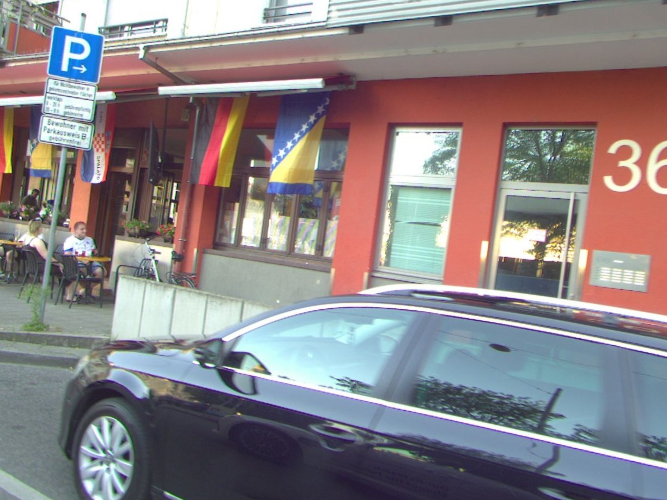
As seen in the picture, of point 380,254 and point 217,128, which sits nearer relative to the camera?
point 380,254

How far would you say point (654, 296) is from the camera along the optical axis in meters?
5.65

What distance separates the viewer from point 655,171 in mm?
5743

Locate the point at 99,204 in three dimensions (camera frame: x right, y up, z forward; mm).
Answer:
(-4812, 895, 11343)

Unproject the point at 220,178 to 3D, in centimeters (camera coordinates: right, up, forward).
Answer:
(-179, 109, 873)

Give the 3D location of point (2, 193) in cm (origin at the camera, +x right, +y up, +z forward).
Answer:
(-769, 127, 1293)

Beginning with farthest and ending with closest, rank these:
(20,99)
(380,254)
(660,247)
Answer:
(20,99) → (380,254) → (660,247)

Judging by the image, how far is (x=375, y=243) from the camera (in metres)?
7.56

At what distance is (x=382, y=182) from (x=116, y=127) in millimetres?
6324

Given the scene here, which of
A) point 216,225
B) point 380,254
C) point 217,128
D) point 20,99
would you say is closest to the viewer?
point 380,254

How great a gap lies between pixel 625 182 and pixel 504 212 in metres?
1.41

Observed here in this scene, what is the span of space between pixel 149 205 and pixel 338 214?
13.6ft

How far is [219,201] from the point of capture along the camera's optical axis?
31.3ft

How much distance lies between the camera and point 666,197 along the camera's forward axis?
18.5ft

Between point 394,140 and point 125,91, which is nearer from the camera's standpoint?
point 394,140

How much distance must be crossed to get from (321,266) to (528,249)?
3676mm

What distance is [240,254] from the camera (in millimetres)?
9220

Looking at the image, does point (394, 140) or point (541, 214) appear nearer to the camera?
point (394, 140)

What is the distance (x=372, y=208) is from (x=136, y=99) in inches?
190

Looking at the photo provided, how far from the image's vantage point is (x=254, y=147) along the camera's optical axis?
14.2 meters

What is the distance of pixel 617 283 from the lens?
19.3 feet

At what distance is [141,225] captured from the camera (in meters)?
10.3

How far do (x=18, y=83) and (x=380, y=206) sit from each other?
8330 mm
